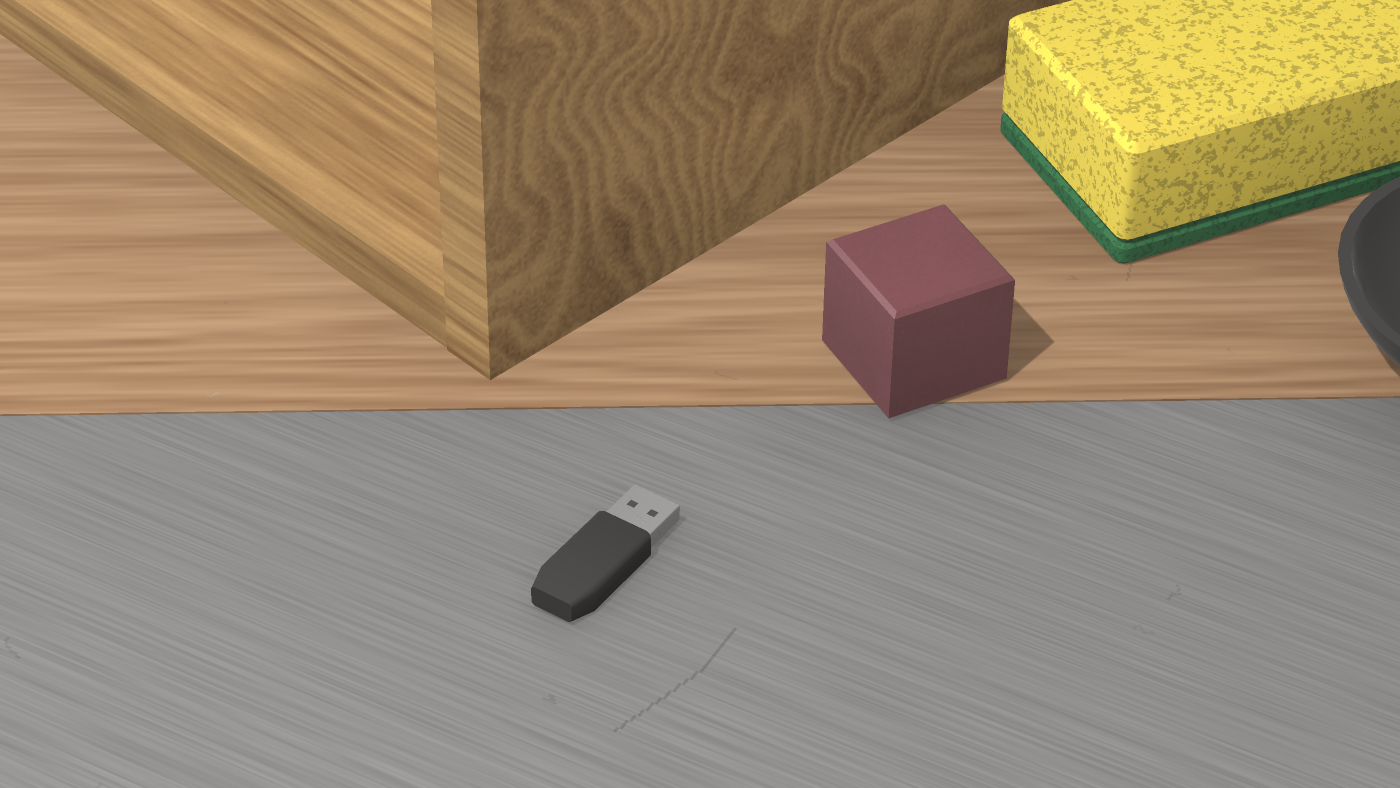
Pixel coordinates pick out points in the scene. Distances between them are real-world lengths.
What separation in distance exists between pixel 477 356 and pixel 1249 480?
17.5 centimetres

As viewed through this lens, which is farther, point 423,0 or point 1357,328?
point 423,0

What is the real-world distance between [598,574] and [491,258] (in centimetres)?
8.1

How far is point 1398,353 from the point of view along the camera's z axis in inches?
31.23

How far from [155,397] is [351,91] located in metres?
0.11

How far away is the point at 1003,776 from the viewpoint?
722 millimetres

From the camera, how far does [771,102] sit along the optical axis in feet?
2.75

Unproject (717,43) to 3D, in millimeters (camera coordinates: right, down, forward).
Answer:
(4, -79, 813)

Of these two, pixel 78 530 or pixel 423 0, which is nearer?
pixel 78 530

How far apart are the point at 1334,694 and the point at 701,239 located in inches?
7.66

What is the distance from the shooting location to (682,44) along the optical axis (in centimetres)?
80.4

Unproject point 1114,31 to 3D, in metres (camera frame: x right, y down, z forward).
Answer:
(0.099, -0.087, 0.860)

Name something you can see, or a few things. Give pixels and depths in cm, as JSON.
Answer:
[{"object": "USB stick", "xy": [603, 554], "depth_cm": 76.0}]

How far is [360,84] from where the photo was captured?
874 millimetres

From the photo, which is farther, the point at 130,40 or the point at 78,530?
the point at 130,40

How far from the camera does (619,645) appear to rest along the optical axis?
74.9 centimetres

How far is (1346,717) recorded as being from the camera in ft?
2.41

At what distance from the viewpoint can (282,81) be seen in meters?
0.88
